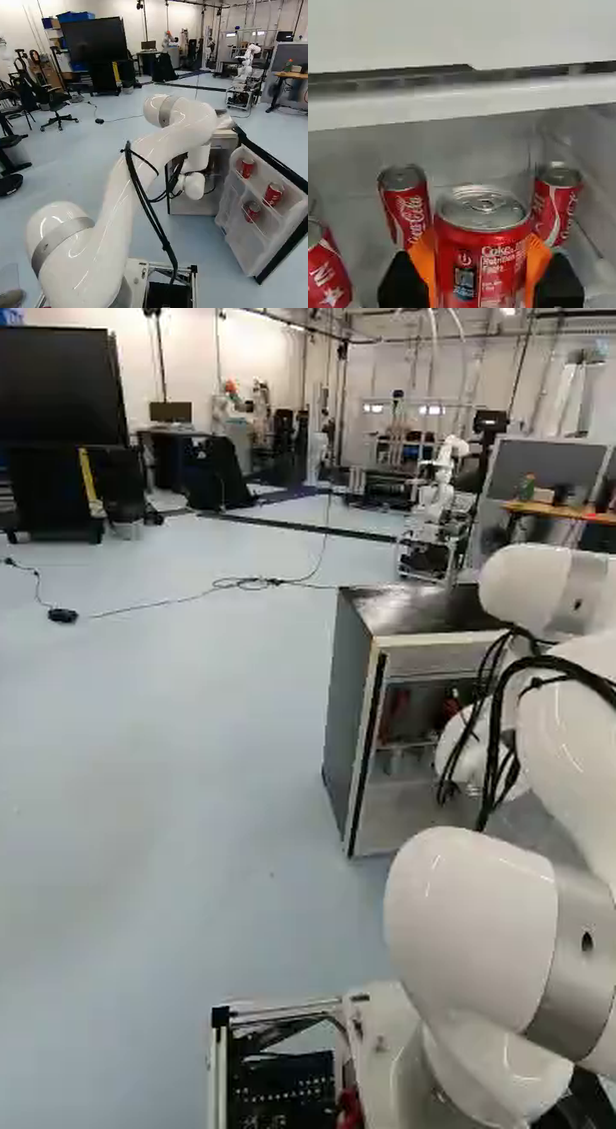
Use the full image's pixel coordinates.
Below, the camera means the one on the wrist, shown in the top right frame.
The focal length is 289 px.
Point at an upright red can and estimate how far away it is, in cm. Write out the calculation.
Position in the image: (483, 296)
Edge pixels: (435, 274), (524, 274)
Span in the image = 524 - 435 = 89 px
Physical span ≈ 5.0 cm
Distance = focal length · physical span / span in the image = 289 · 5.0 / 89 = 16.2 cm
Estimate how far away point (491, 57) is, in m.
0.149
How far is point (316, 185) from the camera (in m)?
0.462
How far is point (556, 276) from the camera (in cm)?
14.7
